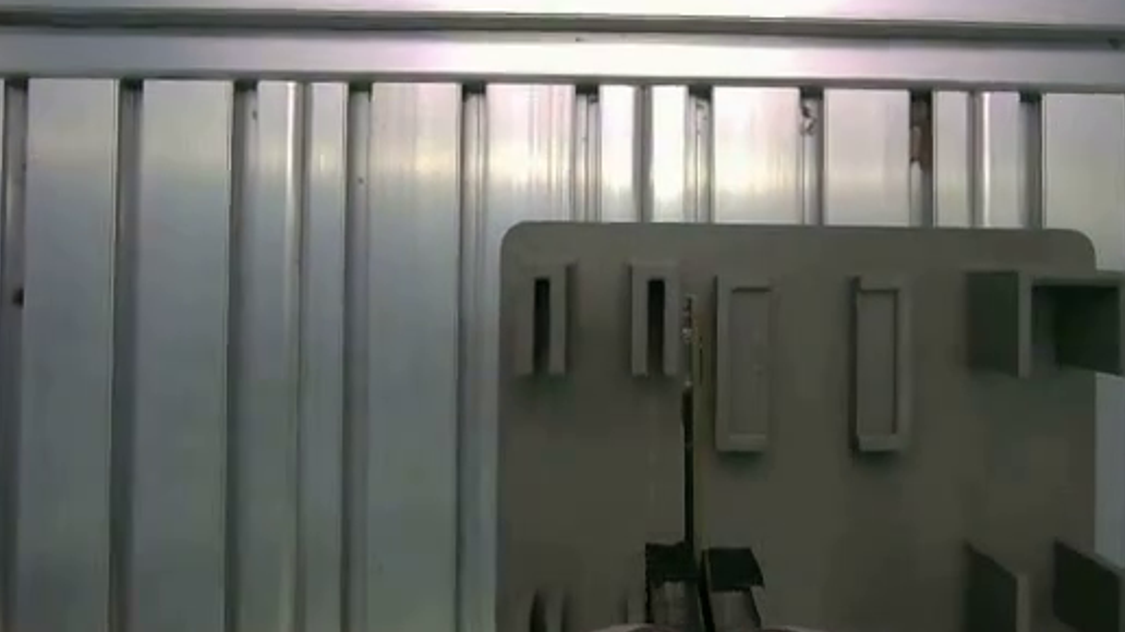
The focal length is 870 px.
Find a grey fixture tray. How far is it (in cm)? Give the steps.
Location: (899, 391)
Endpoints: (500, 447), (1093, 458)
Size in pixels = sqrt((1093 - 500)**2 + (458 - 447)**2) = 593 px
Real size ~ 20.6 cm
Distance = focal length * real size / size in pixels = 870 * 20.6 / 593 = 30.2 cm
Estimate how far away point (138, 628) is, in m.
0.295
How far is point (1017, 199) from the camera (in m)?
0.309
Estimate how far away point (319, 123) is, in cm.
30.3
